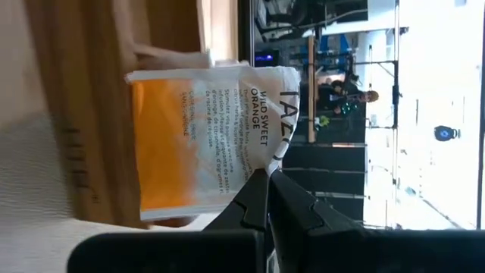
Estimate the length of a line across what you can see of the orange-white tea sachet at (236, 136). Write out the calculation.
Real size ≈ 6.9 cm
Endpoints: (135, 146), (293, 131)
Apparent size = √((293 − 135)² + (146 − 131)²) = 159 px
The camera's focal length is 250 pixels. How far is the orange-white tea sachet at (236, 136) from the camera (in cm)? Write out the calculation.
Distance from the camera = focal length × real size / apparent size = 250 × 6.9 / 159 = 10.8 cm
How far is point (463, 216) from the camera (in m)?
2.848
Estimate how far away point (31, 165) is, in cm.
11.0
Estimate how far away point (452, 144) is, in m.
2.924
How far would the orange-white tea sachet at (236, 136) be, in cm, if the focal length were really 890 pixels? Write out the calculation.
Distance from the camera = focal length × real size / apparent size = 890 × 6.9 / 159 = 38.6 cm
